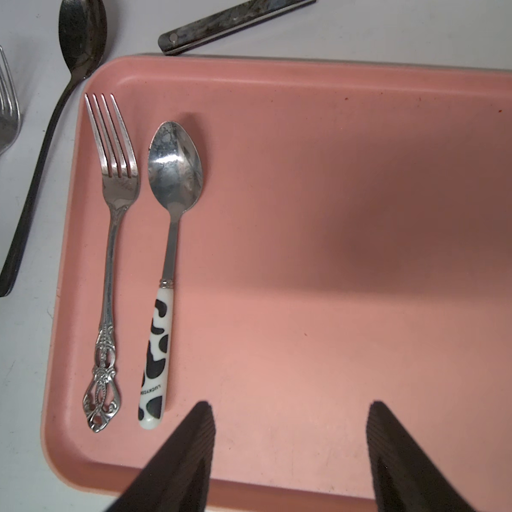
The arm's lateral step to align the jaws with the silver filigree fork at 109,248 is 0.125 metres left.
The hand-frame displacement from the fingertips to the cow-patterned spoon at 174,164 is 0.076 metres left, 0.053 metres up and 0.129 metres forward.
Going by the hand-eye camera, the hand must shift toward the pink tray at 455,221 up.
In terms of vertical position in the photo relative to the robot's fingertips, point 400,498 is further down.
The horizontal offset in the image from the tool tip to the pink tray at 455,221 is 0.110 metres right.
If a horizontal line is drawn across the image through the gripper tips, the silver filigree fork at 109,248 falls above it.
